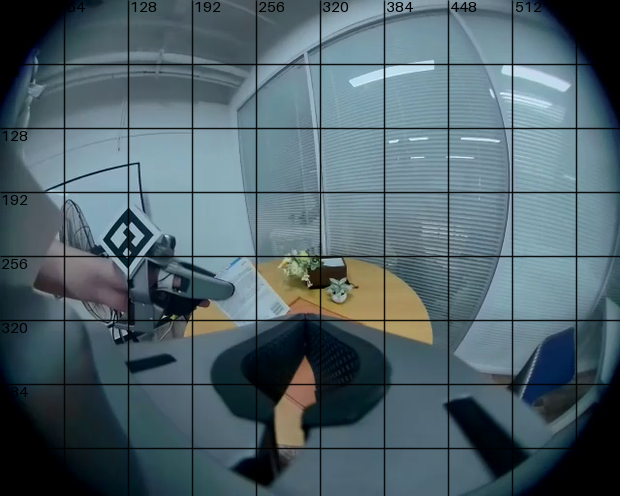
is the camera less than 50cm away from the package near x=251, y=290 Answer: yes
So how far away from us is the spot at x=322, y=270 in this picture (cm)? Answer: 66.0
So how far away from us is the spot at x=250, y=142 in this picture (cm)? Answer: 132.0
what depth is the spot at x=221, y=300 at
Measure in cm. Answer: 20.2
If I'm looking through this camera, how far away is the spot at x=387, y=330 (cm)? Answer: 40.6
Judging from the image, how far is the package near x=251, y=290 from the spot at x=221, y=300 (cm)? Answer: 5.2
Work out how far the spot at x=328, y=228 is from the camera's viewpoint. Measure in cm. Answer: 105.5
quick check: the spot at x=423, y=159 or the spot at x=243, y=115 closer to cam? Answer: spot at x=423, y=159
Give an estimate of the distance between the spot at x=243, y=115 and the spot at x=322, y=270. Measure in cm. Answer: 188.2
